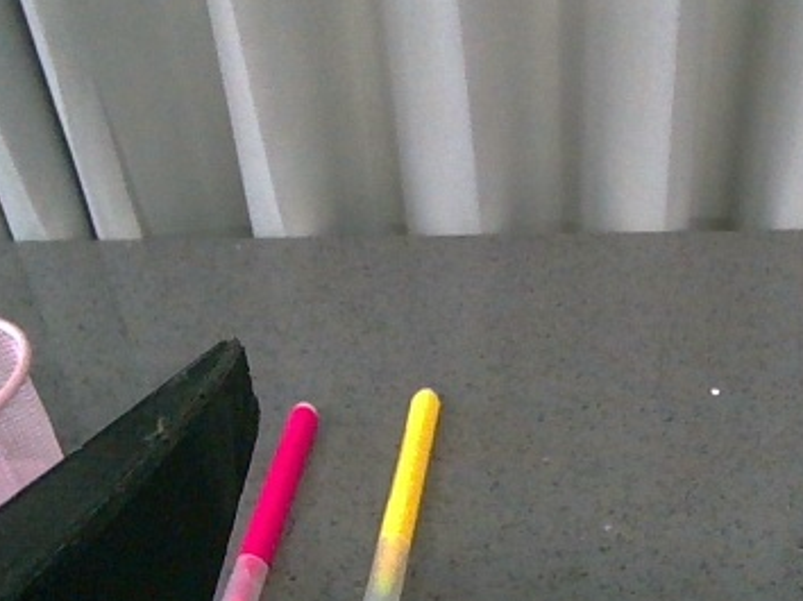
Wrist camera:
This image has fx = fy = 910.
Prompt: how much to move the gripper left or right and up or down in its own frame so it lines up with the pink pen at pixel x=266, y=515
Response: Move the gripper 13.7 centimetres to the left and 28.8 centimetres down.

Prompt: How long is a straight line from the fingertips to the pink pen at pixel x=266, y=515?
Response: Looks like 38.4 centimetres.

